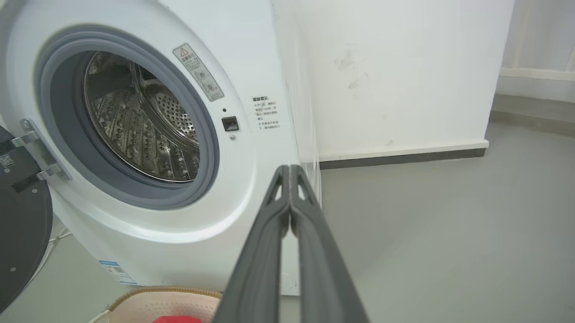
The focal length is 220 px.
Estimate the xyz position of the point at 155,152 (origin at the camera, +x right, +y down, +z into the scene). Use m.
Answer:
(-0.416, -0.018, 0.704)

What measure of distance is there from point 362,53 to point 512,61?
98.1 cm

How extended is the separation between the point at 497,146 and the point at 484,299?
2.522 feet

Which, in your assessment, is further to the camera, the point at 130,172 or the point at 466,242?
the point at 466,242

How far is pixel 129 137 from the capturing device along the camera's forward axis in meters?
0.664

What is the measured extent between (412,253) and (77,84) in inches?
34.90

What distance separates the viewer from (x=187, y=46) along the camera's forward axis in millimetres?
293

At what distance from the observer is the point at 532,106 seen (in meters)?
1.067

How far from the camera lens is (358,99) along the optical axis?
34.12 inches

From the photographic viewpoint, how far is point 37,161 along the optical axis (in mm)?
423

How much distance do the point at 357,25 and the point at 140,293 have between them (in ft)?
3.224

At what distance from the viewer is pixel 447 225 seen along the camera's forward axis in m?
0.666

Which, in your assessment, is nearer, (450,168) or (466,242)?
(466,242)

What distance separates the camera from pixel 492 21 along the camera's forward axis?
0.680 meters

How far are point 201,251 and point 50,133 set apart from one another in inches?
14.81

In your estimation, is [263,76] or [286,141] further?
[286,141]

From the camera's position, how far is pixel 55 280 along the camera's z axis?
75.7 cm

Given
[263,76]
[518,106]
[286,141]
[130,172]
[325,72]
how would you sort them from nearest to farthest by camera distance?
[263,76] → [286,141] → [130,172] → [325,72] → [518,106]

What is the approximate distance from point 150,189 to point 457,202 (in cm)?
91.9

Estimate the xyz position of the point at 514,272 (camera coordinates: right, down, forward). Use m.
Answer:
(0.559, 0.280, 0.509)

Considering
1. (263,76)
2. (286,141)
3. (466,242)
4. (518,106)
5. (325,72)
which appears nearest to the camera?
(263,76)

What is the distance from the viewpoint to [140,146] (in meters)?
0.678

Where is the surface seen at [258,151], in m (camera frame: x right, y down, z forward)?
(-0.043, -0.011, 0.339)
